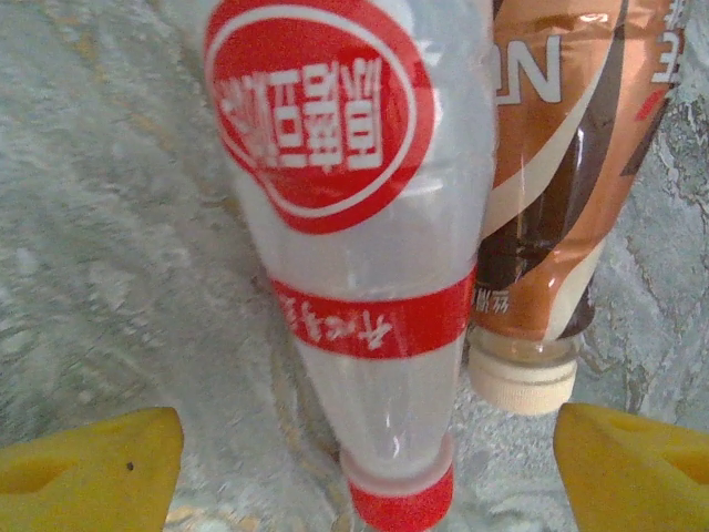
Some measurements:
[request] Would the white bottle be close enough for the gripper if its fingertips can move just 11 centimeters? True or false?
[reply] true
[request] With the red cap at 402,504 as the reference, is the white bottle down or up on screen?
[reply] up
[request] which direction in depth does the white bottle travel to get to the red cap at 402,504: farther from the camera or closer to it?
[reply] farther
